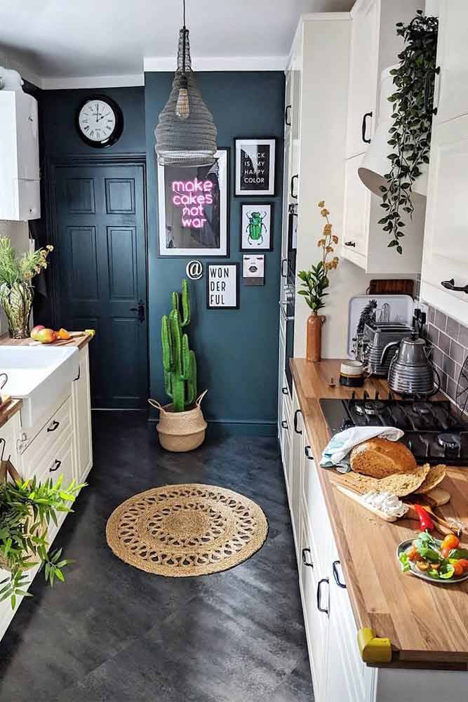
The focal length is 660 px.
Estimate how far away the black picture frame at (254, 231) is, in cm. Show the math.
Edges: (257, 204), (257, 252)
True span: about 32.6 cm
Span in the image = 252 - 204 = 48 px
Depth = focal length * true span / span in the image = 660 * 32.6 / 48 = 448.2 cm
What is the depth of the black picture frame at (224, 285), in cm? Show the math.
Edges: (222, 263), (222, 309)
True span: about 31.5 cm
Span in the image = 309 - 263 = 46 px
Depth = focal length * true span / span in the image = 660 * 31.5 / 46 = 452.0 cm
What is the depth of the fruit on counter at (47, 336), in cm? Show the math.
Edges: (35, 336), (56, 336)
True span: about 11.9 cm
Span in the image = 56 - 35 = 21 px
Depth = focal length * true span / span in the image = 660 * 11.9 / 21 = 374.0 cm
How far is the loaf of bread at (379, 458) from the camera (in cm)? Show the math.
Edges: (350, 468), (413, 454)
True span: about 18.9 cm
Span in the image = sqrt((413 - 350)^2 + (468 - 454)^2) = 65 px
Depth = focal length * true span / span in the image = 660 * 18.9 / 65 = 191.9 cm
